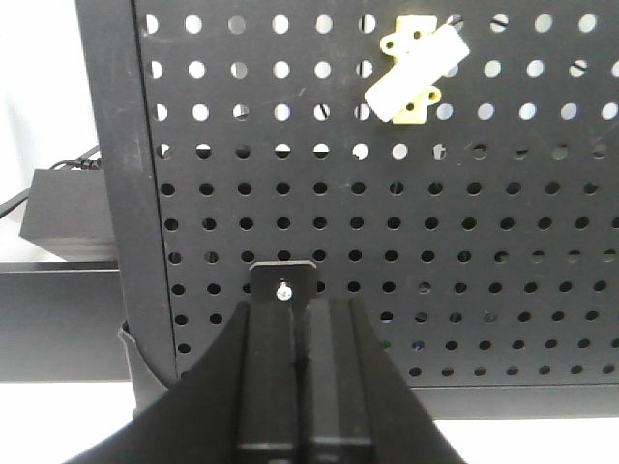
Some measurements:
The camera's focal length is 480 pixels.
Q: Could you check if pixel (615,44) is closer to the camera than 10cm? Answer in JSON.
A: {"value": false}
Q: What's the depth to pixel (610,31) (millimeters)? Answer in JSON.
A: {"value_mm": 172}
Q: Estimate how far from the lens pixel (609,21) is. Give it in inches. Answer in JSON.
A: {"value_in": 6.7}
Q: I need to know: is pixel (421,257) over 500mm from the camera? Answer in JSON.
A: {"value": false}
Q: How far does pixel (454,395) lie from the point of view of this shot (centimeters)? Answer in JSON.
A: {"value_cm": 23.5}
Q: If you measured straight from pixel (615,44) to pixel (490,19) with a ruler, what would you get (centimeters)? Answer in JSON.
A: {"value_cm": 4.8}
